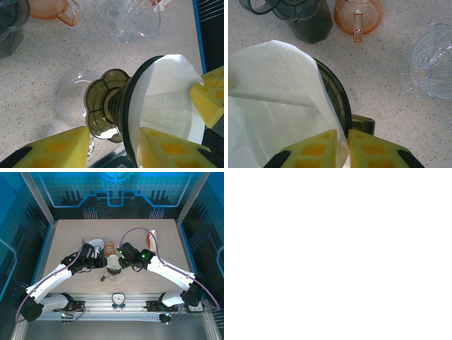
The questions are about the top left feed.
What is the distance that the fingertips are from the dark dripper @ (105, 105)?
The dark dripper @ (105, 105) is 7.7 cm away.
